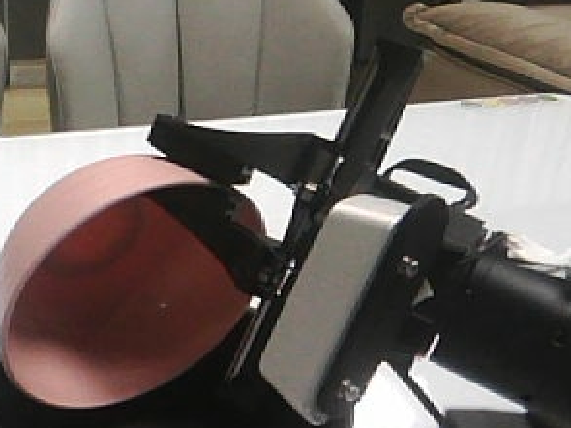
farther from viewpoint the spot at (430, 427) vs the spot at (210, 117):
The spot at (210, 117)
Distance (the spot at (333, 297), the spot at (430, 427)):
29 cm
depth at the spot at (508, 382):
35 cm
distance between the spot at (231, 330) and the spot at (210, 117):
102 cm
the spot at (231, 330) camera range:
47 cm
